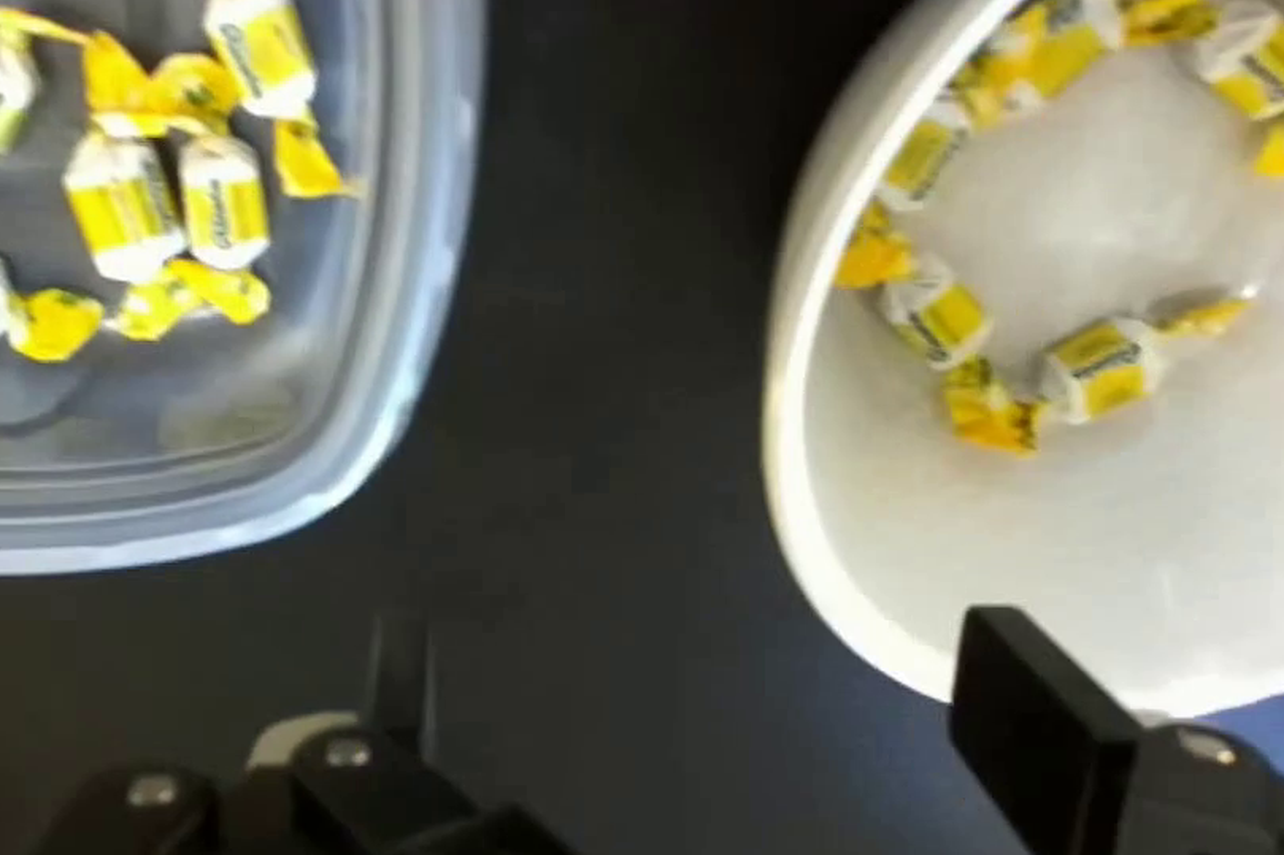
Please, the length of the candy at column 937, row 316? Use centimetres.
about 2.3 centimetres

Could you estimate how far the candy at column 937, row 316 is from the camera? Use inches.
about 9.7 inches

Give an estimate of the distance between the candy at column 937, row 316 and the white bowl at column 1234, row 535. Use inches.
about 2.9 inches

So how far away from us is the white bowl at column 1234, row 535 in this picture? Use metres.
about 0.234 metres

